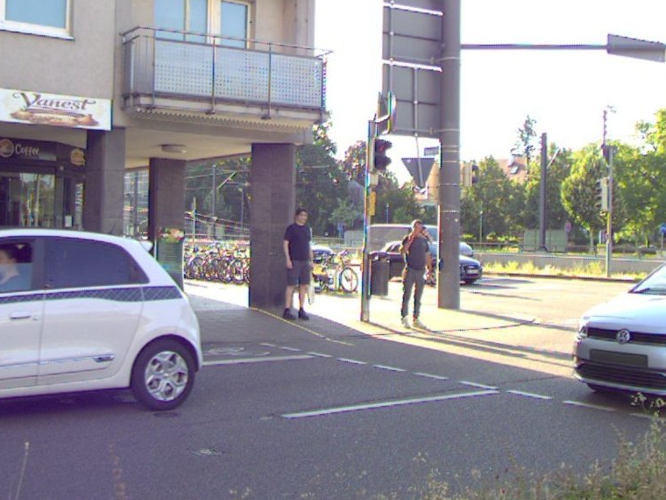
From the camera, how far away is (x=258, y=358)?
33.9 ft

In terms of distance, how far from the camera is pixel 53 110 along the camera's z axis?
13.6 meters

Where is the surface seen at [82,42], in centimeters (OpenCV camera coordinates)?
(-417, -332, 1389)

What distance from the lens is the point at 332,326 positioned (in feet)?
46.7

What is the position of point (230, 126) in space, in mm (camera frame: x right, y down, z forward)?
(-1925, -2184, 15712)

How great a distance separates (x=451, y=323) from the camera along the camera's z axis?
15376 mm

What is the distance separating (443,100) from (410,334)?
745 centimetres

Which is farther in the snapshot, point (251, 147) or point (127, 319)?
point (251, 147)

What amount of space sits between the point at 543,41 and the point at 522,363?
40.3 feet

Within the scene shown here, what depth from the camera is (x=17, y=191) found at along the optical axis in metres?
22.2

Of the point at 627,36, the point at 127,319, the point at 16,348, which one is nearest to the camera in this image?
the point at 16,348

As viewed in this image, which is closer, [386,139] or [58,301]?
[58,301]

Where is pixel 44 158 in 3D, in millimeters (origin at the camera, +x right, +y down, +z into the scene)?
(-5773, -1746, 16612)

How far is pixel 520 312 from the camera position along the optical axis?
57.2ft

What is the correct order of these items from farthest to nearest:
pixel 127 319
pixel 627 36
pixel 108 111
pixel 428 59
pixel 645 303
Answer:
pixel 627 36
pixel 428 59
pixel 108 111
pixel 645 303
pixel 127 319

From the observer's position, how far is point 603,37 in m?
22.1

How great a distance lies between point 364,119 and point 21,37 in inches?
239

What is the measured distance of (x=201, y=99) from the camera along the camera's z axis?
1451 cm

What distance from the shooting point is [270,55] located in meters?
15.1

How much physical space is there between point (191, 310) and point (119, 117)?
7.59m

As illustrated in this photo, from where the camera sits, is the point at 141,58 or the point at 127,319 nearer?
the point at 127,319

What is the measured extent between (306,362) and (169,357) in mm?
2804

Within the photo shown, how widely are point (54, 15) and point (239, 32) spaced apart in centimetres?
312
